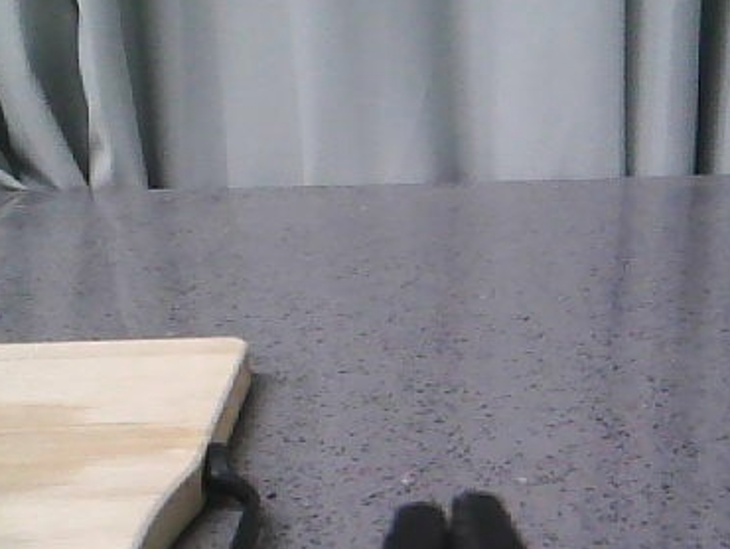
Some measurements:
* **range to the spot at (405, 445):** 34.3 cm
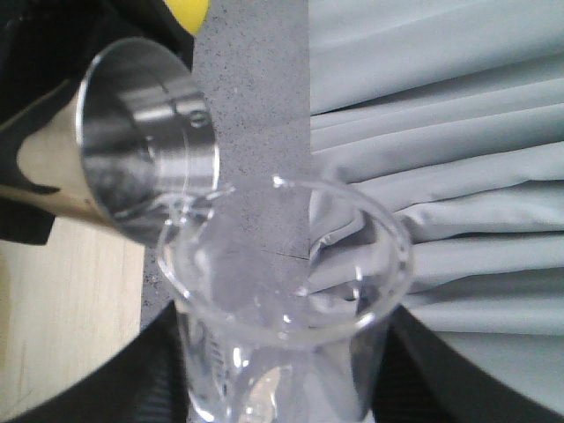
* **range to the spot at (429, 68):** 54.7 cm
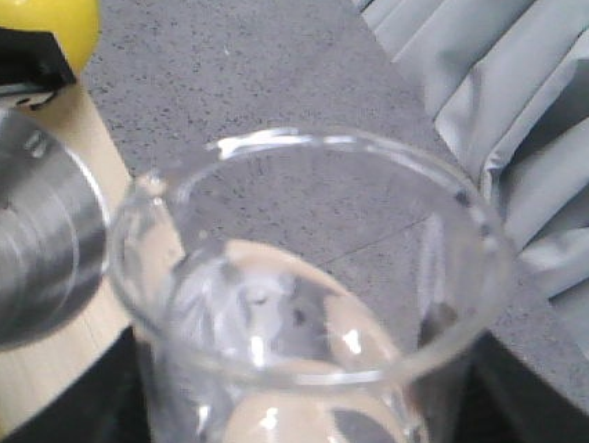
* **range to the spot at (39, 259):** 12.5 cm
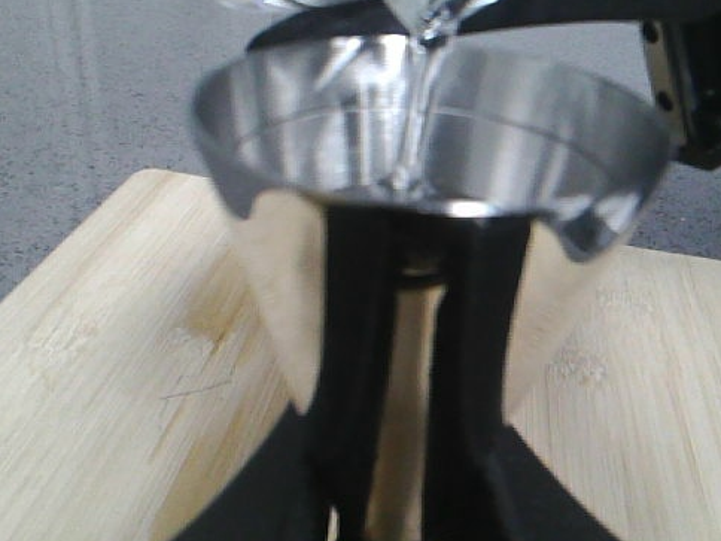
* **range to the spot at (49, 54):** 48.4 cm
